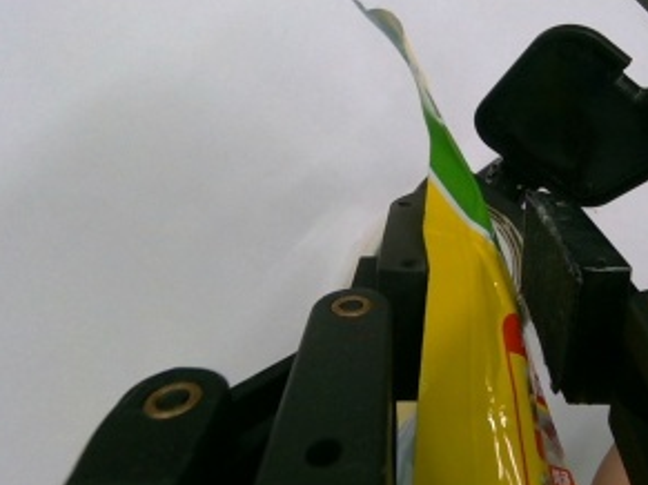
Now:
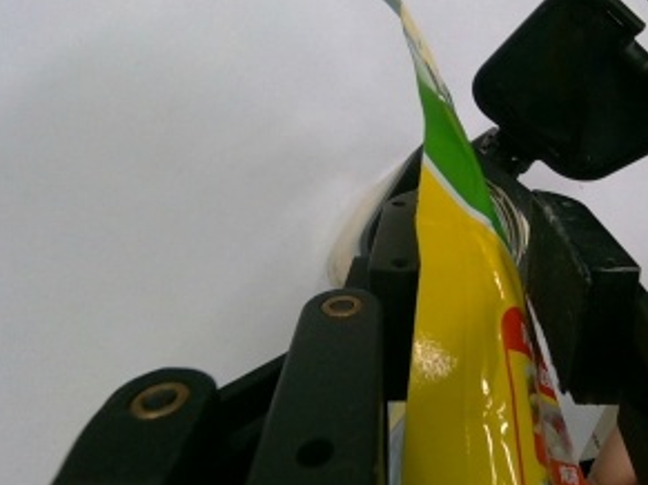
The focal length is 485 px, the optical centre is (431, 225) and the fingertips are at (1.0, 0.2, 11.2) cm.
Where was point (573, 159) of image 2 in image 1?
[576, 186]
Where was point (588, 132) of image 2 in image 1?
[588, 160]
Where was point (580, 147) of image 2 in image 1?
[581, 175]
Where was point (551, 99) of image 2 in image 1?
[548, 130]
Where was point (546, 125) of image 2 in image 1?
[547, 154]
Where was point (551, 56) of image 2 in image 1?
[544, 90]
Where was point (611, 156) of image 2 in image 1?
[611, 183]
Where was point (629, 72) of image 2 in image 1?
[619, 103]
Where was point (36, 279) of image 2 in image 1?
[73, 305]
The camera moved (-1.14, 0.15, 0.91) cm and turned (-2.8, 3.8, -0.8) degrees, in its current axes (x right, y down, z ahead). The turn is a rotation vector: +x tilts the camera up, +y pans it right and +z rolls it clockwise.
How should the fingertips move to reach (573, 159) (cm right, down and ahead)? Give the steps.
In image 1: (576, 186)
Lens distortion: small
With the camera's turn undone = (576, 186) rotated by (2.8, -3.8, 0.8) degrees = (543, 165)
Shift in x = 543 - 573 = -30 px
Pixels from centre = 543 - 431 = 112 px
Depth = (focal length × move right - pixels from centre × move ahead) / shift = (485 × (-1.14) - 112 × 0.91) / (-30) = (-552.9 - 101.92) / (-30) = -654.82 / (-30) = 21.8 cm
Right of the camera = (x - centre x) × depth / focal length = (573 - 431) × 21.8 / 485 = 6.4 cm
Down from the camera = (y - centre y) × depth / focal length = (159 - 225) × 21.8 / 485 = -3.0 cm
From the fingertips = (right, down, depth) - fingertips = (6.4, -3.0, 21.8) - (1.0, 0.2, 11.2) = (5.4, -3.2, 10.6) cm
Would the fingertips close on that exact spot? no
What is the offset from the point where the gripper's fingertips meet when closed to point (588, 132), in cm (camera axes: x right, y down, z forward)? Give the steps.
In image 1: (588, 160)
Lens distortion: small
With the camera's turn undone = (588, 160) rotated by (2.8, -3.8, 0.8) degrees = (555, 139)
Shift in x = 555 - 588 = -33 px
Pixels from centre = 555 - 431 = 124 px
Depth = (focal length × move right - pixels from centre × move ahead) / shift = (485 × (-1.14) - 124 × 0.91) / (-33) = (-552.9 - 112.84) / (-33) = -665.74 / (-33) = 20.2 cm
Right of the camera = (x - centre x) × depth / focal length = (588 - 431) × 20.2 / 485 = 6.5 cm
Down from the camera = (y - centre y) × depth / focal length = (132 - 225) × 20.2 / 485 = -3.9 cm
From the fingertips = (right, down, depth) - fingertips = (6.5, -3.9, 20.2) - (1.0, 0.2, 11.2) = (5.5, -4.1, 9.0) cm
Would the fingertips close on that exact spot? no
